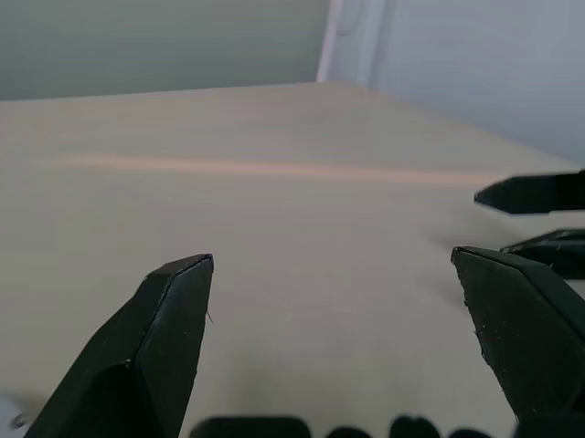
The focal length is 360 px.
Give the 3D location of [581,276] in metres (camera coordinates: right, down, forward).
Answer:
(0.159, 0.030, 0.194)

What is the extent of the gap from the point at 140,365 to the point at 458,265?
0.278 ft

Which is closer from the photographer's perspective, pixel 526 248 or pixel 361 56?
pixel 526 248

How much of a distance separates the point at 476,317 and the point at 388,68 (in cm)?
104.4

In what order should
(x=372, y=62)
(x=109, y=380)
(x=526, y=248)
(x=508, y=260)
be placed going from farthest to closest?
(x=372, y=62) > (x=526, y=248) > (x=508, y=260) > (x=109, y=380)

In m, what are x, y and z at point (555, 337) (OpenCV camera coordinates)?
(0.047, 0.021, 0.064)

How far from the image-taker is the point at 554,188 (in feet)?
0.79

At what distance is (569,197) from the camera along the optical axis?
240 mm

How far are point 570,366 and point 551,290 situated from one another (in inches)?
0.58

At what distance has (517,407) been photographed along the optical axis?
7.4cm

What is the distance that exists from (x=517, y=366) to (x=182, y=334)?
7.1cm

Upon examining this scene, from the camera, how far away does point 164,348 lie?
67 mm

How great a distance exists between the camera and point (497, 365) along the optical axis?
81mm

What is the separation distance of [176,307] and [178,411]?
2.1cm

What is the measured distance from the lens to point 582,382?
0.06 meters

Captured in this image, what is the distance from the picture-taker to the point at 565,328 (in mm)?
62

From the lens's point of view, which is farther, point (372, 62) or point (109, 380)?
point (372, 62)

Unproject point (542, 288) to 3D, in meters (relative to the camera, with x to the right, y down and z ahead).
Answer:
(0.050, 0.013, 0.070)

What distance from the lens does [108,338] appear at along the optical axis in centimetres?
6.3

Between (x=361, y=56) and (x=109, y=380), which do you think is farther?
(x=361, y=56)

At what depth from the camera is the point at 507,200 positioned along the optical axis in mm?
253

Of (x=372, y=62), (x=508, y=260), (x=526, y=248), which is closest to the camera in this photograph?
(x=508, y=260)
